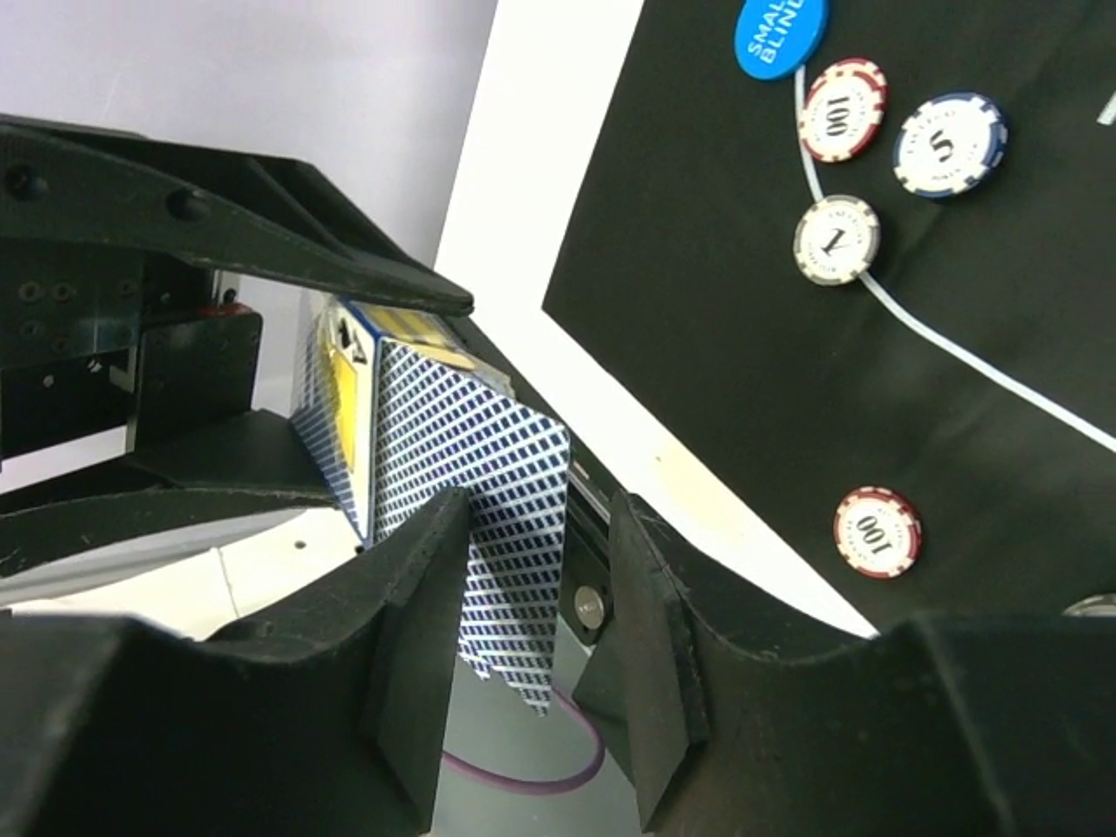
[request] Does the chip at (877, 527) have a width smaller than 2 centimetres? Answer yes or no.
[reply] No
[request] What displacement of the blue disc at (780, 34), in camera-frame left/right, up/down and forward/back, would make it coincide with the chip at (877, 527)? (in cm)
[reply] 3.8 centimetres to the right, 24.0 centimetres down, 1.9 centimetres back
